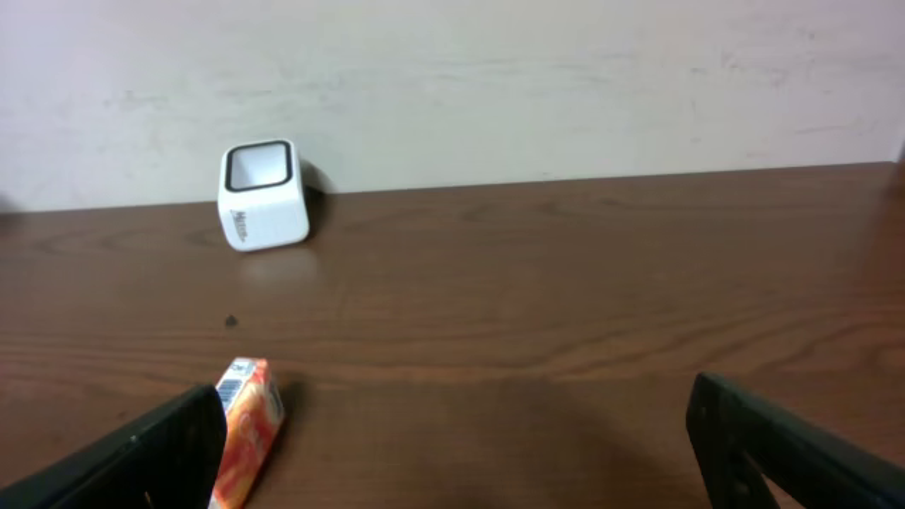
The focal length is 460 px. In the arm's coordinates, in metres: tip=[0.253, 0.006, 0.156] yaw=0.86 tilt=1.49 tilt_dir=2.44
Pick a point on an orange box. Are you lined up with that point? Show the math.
Orange box: at (246, 386)
Going straight down, the gripper lands: below the picture
Error right in the picture ≈ -0.124 m
Error up in the picture ≈ 0.121 m
Picture right, in the arm's axes = (cos(yaw), sin(yaw)) = (cos(0.86), sin(0.86)) = (0.652, 0.758)
Picture up, in the arm's axes = (-sin(yaw), cos(yaw)) = (-0.758, 0.652)
Move = error right * picture right + error up * picture up = -0.124 * (0.652, 0.758) + 0.121 * (-0.758, 0.652) = (-0.173, -0.015) m
Target = tip + move = (0.253, 0.006) + (-0.173, -0.015) = (0.080, -0.009) m
Distance to move = sqrt((-0.173)^2 + (-0.015)^2) = 0.174 m
Lined up (within 0.02 m)? 0.174 >= 0.02, so no
